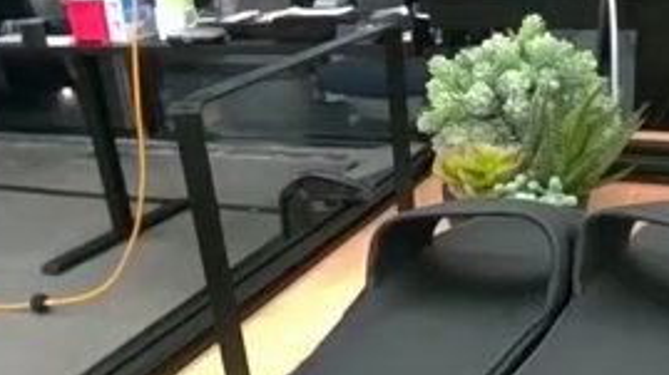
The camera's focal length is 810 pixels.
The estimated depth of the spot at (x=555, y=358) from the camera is 313 mm.
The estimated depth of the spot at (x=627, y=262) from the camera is 369 mm.
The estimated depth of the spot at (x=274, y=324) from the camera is 516 mm.
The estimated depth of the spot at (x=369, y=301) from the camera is 374 mm.
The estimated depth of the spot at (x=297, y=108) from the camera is 4003 mm.
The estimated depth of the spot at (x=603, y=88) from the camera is 621 mm.
